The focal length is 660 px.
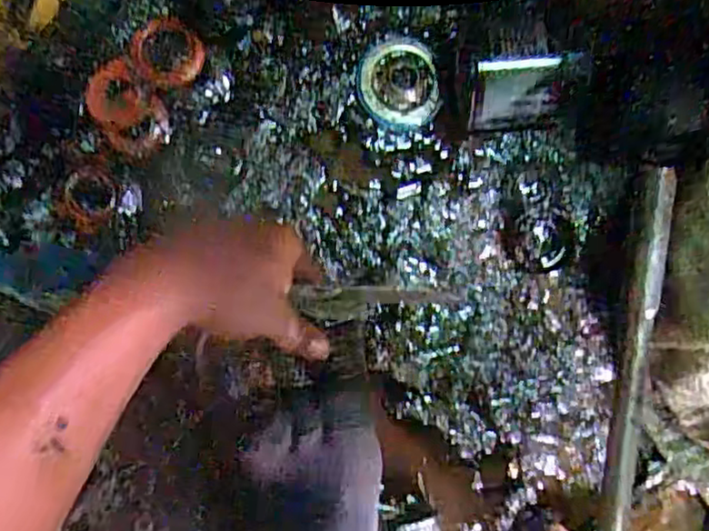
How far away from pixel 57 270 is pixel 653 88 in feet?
1.442

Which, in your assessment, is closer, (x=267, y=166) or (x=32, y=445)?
(x=32, y=445)

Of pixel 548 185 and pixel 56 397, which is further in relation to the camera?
pixel 548 185

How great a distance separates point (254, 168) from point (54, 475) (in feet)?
0.935

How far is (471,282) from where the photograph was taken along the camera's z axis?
0.495 meters

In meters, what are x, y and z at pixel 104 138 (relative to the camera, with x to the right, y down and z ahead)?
(-0.181, -0.092, 0.481)

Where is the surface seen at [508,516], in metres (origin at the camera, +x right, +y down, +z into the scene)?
(0.117, 0.191, 0.504)

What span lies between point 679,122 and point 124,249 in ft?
1.308

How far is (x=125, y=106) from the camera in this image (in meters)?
0.479

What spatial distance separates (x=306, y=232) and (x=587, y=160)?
21.3cm

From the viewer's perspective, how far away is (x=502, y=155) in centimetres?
49.1

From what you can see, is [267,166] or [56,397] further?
[267,166]

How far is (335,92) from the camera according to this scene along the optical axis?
1.588ft

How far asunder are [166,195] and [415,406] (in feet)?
0.794

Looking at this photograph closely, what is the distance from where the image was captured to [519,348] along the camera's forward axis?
498 millimetres

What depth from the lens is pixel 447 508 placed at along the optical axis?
503mm

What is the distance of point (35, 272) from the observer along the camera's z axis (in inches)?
18.93

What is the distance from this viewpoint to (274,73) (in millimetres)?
482

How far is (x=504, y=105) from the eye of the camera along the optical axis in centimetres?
48.3

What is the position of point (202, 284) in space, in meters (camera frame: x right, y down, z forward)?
(-0.112, 0.014, 0.490)

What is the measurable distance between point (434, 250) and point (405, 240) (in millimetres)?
22
